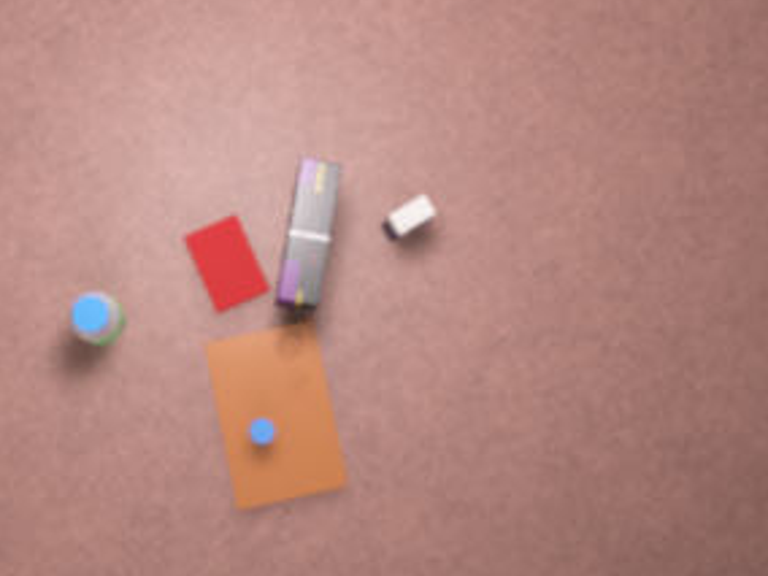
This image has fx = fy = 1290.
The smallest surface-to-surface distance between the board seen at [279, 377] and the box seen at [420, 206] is 4.1 inches.
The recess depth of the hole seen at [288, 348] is 0.3 inches.
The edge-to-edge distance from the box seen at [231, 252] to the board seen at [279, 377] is 0.9 inches.
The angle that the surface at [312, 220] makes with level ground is 0°.
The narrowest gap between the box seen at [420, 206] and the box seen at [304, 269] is 1.9 inches.
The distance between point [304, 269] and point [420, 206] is 4.8 inches.
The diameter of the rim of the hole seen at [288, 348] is 1.0 inches.
